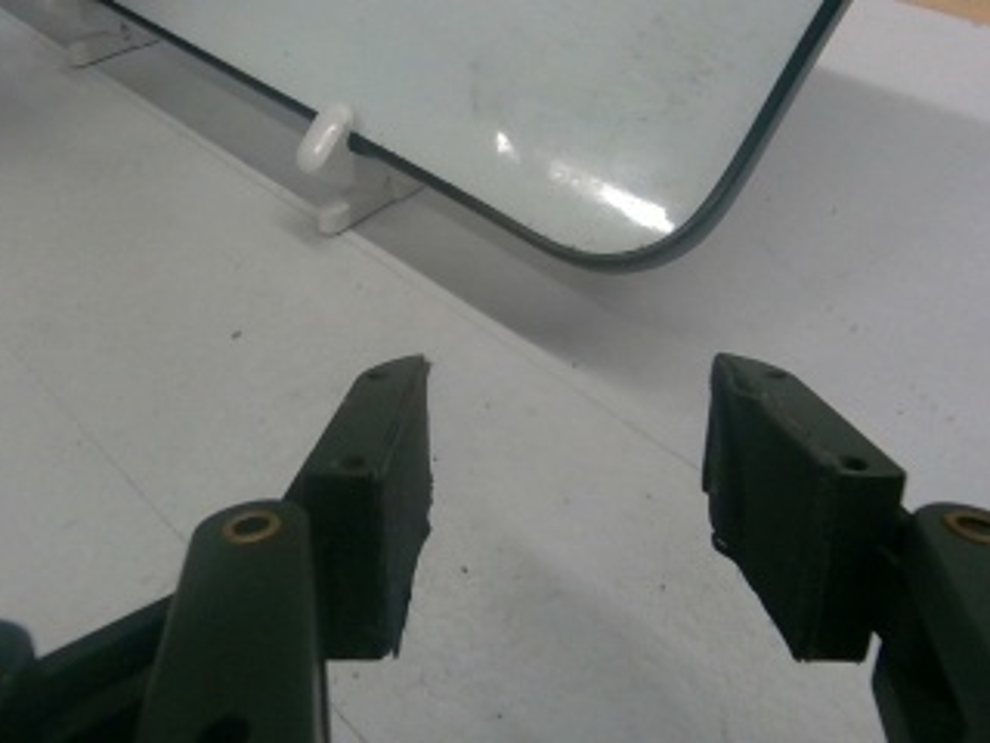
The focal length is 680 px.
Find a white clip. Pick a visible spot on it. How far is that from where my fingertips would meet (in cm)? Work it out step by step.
Where the fingertips would meet: pixel (562, 410), depth ≈ 11.2 cm
White clip: pixel (375, 187), depth ≈ 21.8 cm
Ahead = object depth − fingertip depth = 21.8 − 11.2 = 10.6 cm
Right of the fingertips ≈ -5.2 cm
Down from the fingertips ≈ -6.6 cm
Distance = √(ahead² + right² + down²) = √(10.6² + (-5.2)² + (-6.6)²) = 13.5 cm
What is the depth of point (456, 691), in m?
0.133
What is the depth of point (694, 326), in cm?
19.4
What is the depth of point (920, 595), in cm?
6.4
